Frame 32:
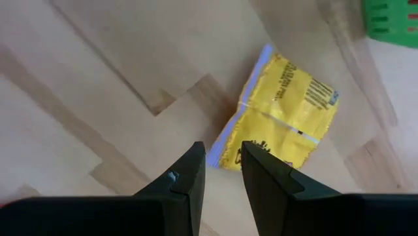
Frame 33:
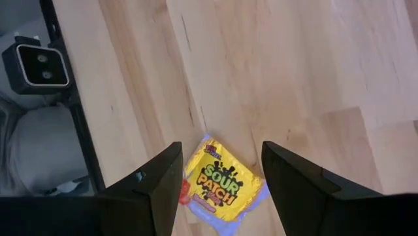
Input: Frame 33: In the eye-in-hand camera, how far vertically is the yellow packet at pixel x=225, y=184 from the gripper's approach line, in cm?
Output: Should be 6.8 cm down.
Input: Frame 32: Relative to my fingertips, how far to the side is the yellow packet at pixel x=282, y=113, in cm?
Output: About 3.8 cm to the right, I think.
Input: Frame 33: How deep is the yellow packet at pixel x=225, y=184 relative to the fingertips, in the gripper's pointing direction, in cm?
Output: Estimated 6.3 cm.
